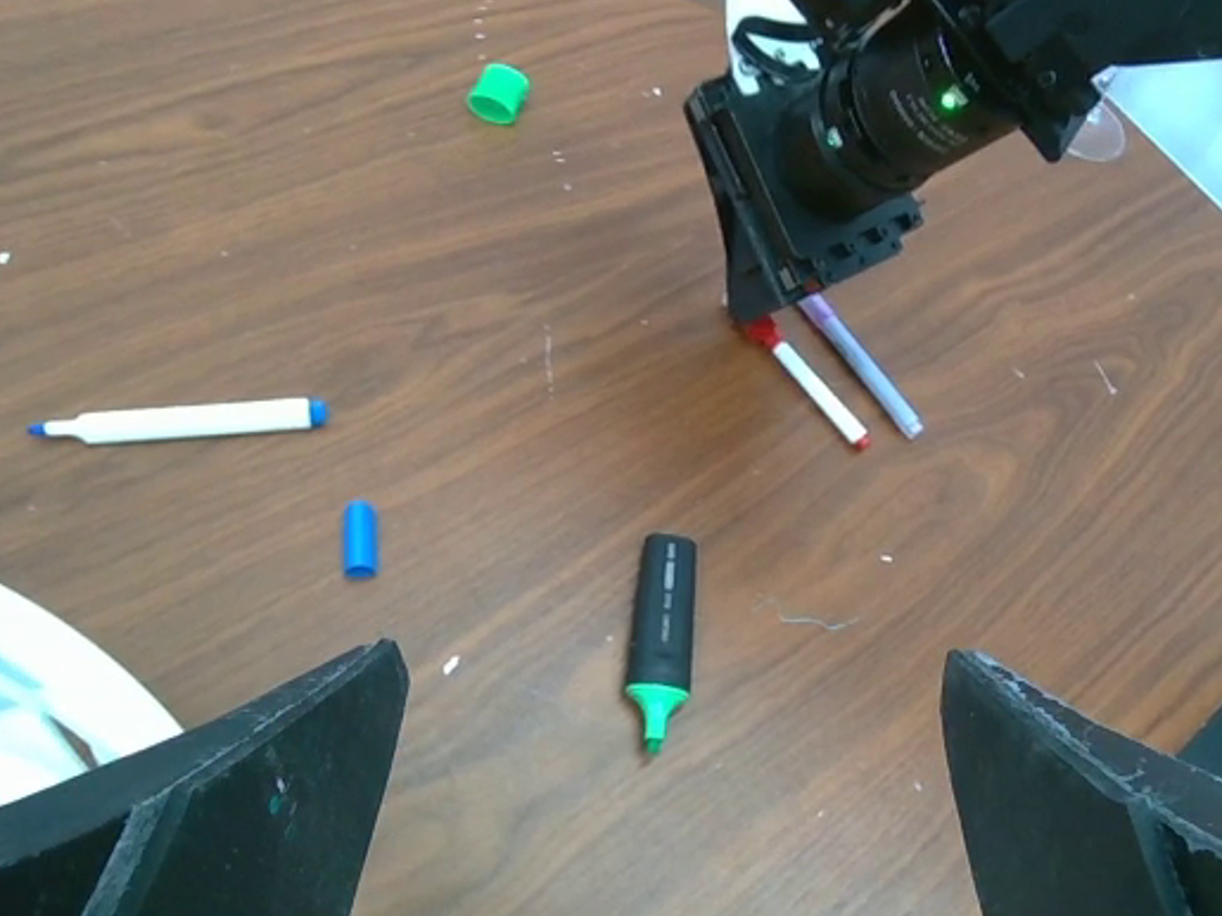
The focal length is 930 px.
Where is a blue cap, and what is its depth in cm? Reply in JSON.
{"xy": [361, 537], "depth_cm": 38.3}
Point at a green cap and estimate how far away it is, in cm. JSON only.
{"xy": [497, 88], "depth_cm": 51.4}
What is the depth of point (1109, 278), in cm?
60.9
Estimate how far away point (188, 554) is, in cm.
37.0
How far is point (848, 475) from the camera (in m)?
0.476
